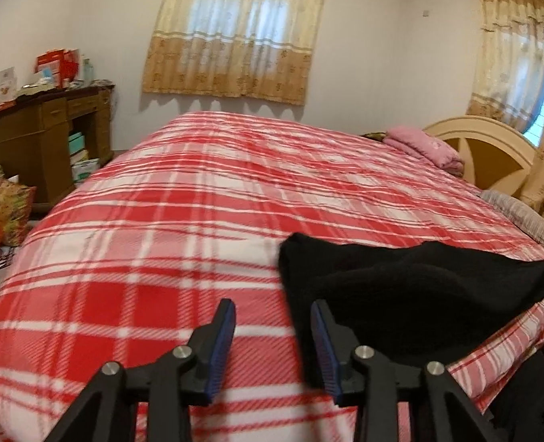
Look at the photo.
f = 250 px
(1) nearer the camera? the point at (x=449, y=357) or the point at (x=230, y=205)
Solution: The point at (x=449, y=357).
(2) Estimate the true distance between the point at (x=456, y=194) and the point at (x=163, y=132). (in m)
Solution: 1.107 m.
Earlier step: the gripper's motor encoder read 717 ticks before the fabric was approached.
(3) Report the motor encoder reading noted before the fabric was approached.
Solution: The motor encoder read 717 ticks.
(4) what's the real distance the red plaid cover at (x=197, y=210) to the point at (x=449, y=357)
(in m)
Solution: 0.274 m.
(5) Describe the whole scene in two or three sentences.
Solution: A bed with a red and white plaid cover fills most of a bedroom, with a black piece of fabric lying on it and black gripper fingers at the bottom edge. A rounded wooden headboard and a folded pink item are at the far end on the right. A dark wooden desk or dresser stands on the left, and patterned curtains hang on the walls behind.
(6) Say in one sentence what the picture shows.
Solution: The picture shows a black gripper near a dark piece of fabric on a bed with a red and white plaid cover.
